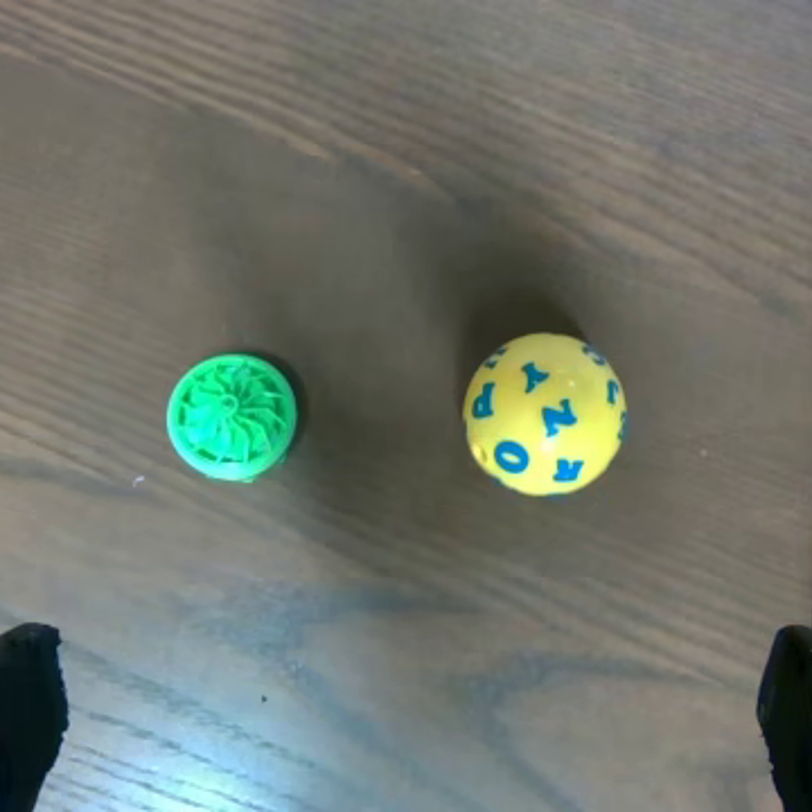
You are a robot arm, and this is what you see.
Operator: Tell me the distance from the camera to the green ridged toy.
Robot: approximately 0.295m
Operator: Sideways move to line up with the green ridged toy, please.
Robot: 0.068m left
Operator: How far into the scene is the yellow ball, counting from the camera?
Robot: approximately 0.269m
